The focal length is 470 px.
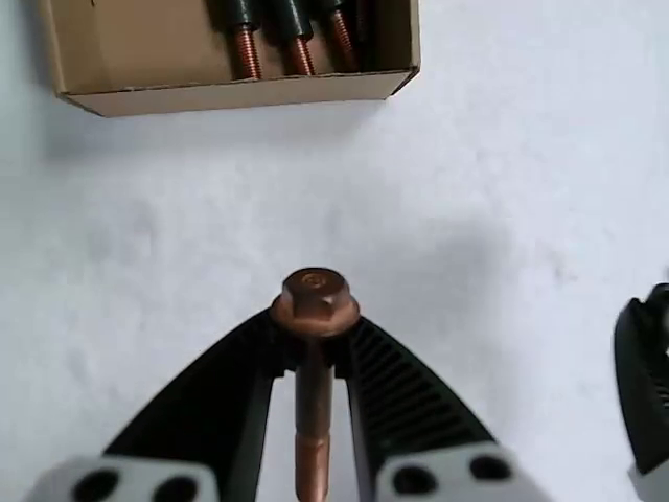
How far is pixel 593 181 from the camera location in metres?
0.287

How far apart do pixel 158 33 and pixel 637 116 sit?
28.2cm

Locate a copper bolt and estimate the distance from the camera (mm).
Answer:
(315, 303), 119 mm

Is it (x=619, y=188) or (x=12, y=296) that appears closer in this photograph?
(x=12, y=296)

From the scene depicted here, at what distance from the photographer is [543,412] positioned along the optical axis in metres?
0.287

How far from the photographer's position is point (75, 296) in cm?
25.2

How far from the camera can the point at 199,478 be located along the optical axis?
0.237 feet

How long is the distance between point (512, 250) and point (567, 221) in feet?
0.126

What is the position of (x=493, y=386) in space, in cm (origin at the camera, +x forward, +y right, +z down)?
(28.3, 9.5, 8.1)

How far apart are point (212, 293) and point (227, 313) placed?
1.4 centimetres

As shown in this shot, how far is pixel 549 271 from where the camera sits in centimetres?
28.6

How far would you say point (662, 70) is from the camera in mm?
289

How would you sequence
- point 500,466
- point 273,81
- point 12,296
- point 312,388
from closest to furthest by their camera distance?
point 500,466 < point 312,388 < point 273,81 < point 12,296

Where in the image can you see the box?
[241, 93]

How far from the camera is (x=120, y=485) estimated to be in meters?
0.071

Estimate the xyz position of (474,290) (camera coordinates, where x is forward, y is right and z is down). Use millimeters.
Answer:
(280, 83, 23)

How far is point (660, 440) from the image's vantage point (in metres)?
0.165

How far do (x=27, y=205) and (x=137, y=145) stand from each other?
0.064m

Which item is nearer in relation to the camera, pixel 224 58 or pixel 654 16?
pixel 224 58
